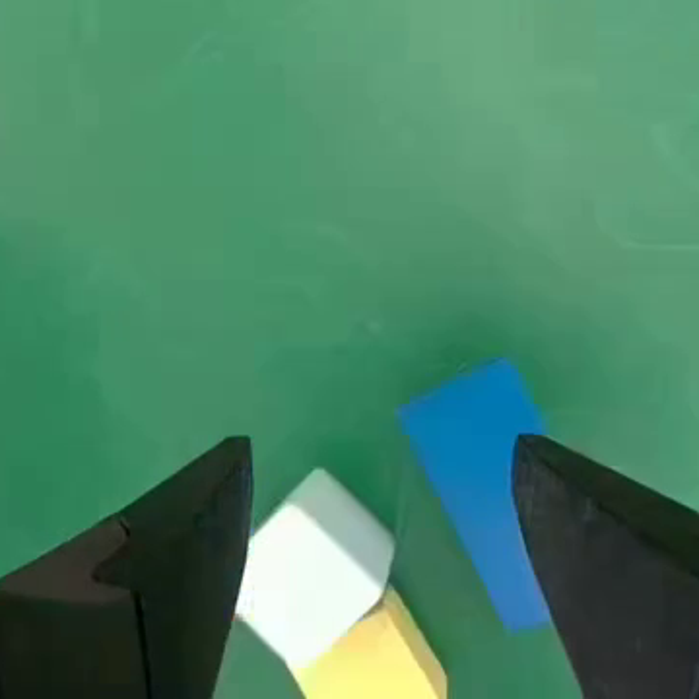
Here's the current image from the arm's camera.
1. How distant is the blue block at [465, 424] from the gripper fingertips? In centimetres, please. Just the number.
4.1
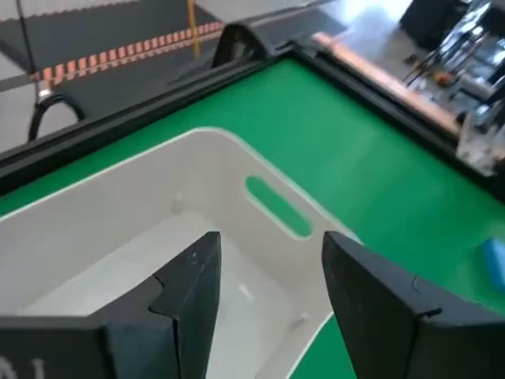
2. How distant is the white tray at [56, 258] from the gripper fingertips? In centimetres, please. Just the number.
13.7
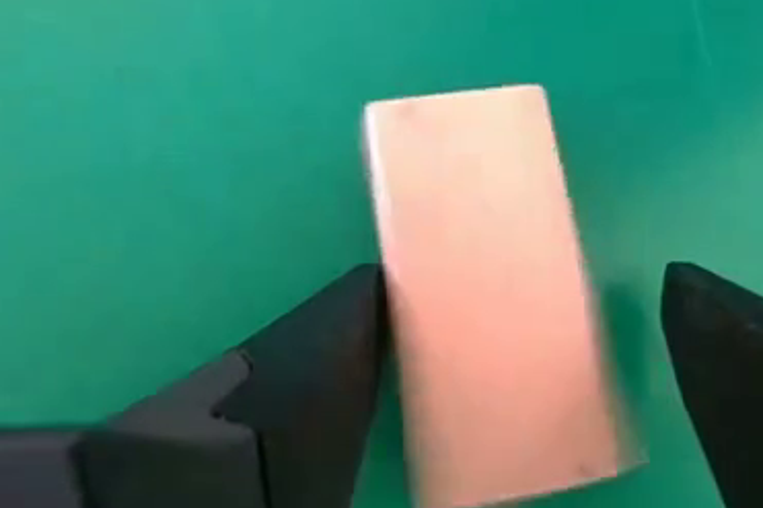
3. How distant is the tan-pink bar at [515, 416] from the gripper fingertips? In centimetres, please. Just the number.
2.1
